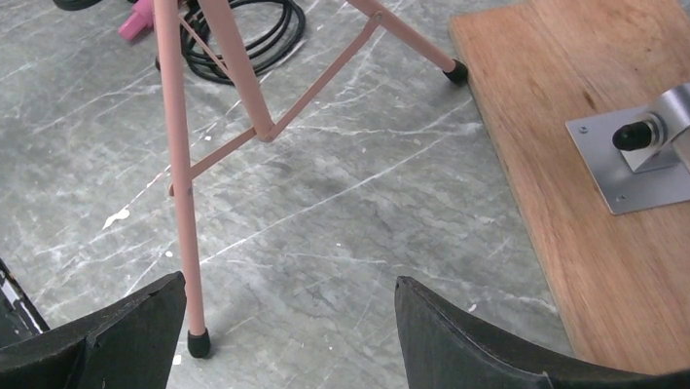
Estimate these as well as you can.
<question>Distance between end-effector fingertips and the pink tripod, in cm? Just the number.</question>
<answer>24.4</answer>
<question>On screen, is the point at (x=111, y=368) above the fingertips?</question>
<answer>No</answer>
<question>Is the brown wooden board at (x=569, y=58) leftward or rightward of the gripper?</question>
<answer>right</answer>
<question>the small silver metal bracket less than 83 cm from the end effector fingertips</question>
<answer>Yes</answer>
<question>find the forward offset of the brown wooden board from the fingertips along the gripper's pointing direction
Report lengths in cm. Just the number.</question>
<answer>32.8</answer>
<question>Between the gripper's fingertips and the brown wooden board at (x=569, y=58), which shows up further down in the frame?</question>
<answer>The gripper's fingertips</answer>
